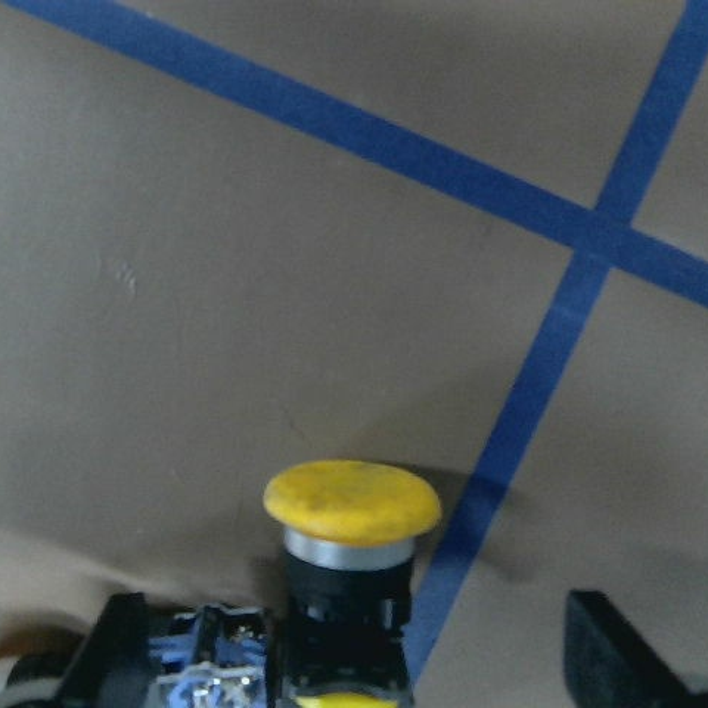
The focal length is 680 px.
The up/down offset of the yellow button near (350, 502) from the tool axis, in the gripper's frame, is 3.0 centimeters up.
